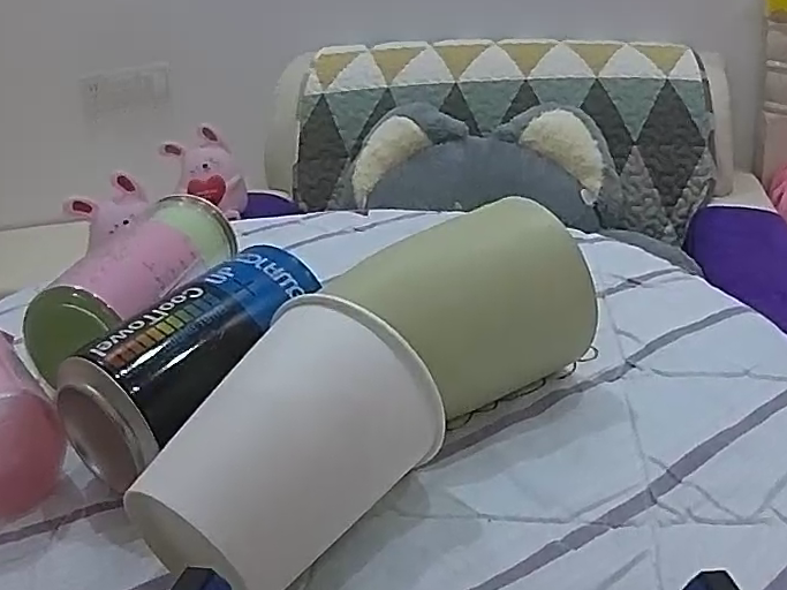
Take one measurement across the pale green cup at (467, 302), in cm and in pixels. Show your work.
True span ≈ 7.7 cm
Endpoints: (432, 226), (512, 396)
Span in pixels = √((512 − 432)² + (396 − 226)²) = 188 px
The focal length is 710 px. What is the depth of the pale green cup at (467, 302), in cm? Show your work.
Depth = focal length × true span ÷ span in pixels = 710 × 7.7 ÷ 188 = 29.1 cm
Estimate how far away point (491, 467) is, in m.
0.26
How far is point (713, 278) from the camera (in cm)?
80.6
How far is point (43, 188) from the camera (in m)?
1.51
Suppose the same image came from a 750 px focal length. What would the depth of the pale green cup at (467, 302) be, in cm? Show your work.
Depth = focal length × true span ÷ span in pixels = 750 × 7.7 ÷ 188 = 30.7 cm
